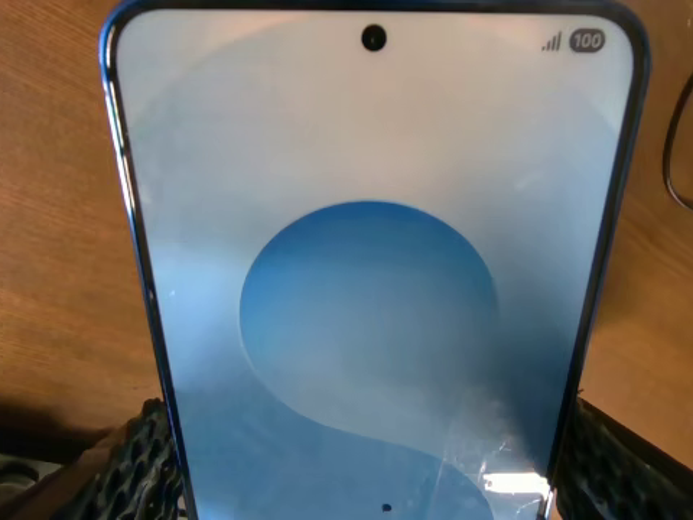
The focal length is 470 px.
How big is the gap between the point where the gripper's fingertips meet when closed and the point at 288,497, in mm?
22

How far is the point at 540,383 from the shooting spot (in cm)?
8.3

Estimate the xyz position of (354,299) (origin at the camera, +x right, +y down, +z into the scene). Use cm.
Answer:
(0.1, 0.7, 7.9)

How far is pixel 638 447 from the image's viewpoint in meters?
0.070

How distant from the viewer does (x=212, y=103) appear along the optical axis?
0.068m

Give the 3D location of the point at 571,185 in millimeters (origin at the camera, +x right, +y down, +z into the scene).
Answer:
(34, -11, 69)

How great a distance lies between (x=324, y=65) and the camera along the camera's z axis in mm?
65

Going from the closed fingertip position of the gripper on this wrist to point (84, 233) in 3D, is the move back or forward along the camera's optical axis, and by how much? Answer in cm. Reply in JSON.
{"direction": "forward", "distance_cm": 20.3}

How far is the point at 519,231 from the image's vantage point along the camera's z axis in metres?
0.072

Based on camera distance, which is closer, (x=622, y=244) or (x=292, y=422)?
(x=292, y=422)

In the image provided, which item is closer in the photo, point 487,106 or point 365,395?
point 487,106

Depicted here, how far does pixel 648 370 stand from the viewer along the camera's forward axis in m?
0.473

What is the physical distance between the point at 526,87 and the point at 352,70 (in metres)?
0.024

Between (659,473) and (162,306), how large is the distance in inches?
3.15

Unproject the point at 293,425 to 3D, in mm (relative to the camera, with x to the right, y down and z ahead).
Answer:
(-10, 31, 89)

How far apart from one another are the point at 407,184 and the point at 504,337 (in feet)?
0.105

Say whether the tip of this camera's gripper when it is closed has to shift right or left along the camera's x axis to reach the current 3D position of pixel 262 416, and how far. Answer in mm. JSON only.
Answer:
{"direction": "left", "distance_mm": 20}

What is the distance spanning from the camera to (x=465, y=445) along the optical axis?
89mm

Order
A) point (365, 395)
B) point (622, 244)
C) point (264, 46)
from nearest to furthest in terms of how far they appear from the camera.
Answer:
point (264, 46) < point (365, 395) < point (622, 244)

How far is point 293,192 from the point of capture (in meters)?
0.072

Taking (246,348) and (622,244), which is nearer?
(246,348)

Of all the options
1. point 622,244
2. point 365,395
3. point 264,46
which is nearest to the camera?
point 264,46

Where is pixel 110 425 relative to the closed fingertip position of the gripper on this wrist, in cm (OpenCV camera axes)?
(-17.5, 8.6, 25.2)

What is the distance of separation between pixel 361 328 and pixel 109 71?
5.4cm

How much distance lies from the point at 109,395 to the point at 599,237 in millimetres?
352

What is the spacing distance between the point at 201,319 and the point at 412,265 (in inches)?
1.45

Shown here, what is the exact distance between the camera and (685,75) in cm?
36.5
